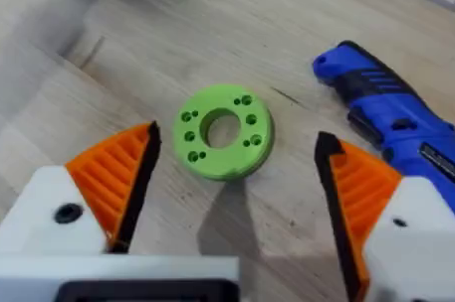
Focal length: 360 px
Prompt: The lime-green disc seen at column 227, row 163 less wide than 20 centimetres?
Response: yes

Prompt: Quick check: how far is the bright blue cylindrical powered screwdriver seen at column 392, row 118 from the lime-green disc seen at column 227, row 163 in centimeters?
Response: 13.5 centimetres

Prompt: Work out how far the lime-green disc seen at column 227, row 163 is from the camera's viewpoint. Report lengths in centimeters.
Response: 31.0 centimetres

